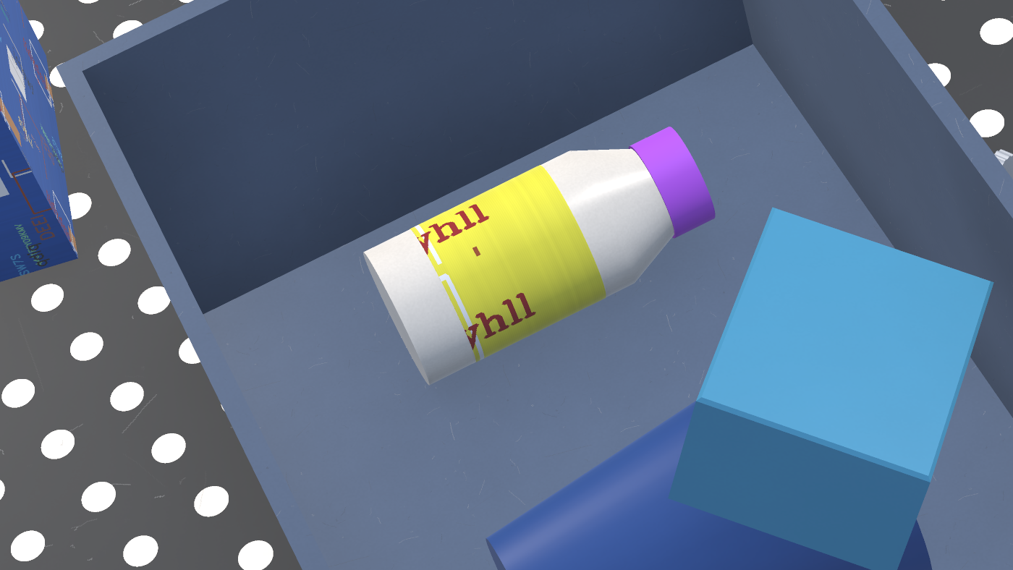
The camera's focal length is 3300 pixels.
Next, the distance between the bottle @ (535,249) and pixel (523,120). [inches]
2.8 in.
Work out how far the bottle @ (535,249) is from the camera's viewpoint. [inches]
36.9 in.
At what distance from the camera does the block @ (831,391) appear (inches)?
31.0 in.
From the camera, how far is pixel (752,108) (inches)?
39.4 in.
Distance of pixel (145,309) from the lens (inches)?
39.7 in.
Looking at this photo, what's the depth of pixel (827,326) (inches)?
31.6 in.
